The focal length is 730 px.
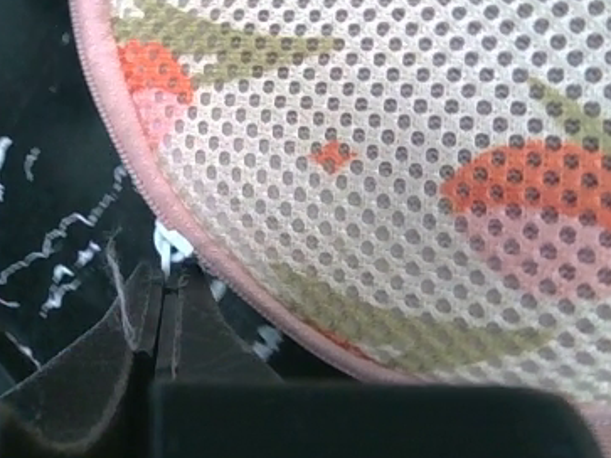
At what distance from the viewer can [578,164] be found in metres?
0.110

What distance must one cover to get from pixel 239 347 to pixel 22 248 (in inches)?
5.17

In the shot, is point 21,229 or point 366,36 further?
point 21,229

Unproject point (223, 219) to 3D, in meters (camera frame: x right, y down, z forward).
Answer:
(-0.014, -0.002, 0.125)

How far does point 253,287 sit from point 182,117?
0.032 meters

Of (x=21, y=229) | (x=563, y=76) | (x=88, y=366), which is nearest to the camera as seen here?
(x=88, y=366)

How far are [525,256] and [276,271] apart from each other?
0.039 m

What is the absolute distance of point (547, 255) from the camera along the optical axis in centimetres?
11.3

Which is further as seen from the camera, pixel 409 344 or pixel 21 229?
pixel 21 229

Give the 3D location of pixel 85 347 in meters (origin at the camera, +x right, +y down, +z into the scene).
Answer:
(-0.030, 0.016, 0.096)

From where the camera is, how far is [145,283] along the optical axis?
0.126 m

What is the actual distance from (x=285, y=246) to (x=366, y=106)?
2.6 centimetres

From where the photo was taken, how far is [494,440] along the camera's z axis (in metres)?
0.034

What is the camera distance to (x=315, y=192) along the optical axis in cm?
12.0

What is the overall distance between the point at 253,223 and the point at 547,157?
0.046 meters

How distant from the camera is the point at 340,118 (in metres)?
0.120

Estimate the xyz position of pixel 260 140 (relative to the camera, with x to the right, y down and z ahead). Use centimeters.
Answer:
(-0.8, -1.5, 12.3)

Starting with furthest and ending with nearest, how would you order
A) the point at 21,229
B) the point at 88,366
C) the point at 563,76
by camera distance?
the point at 21,229 > the point at 563,76 > the point at 88,366

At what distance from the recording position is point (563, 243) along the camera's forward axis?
111mm

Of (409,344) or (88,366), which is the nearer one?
(88,366)

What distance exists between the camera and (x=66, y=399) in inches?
3.01

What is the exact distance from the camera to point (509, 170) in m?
0.112

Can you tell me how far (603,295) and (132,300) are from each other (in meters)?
0.070
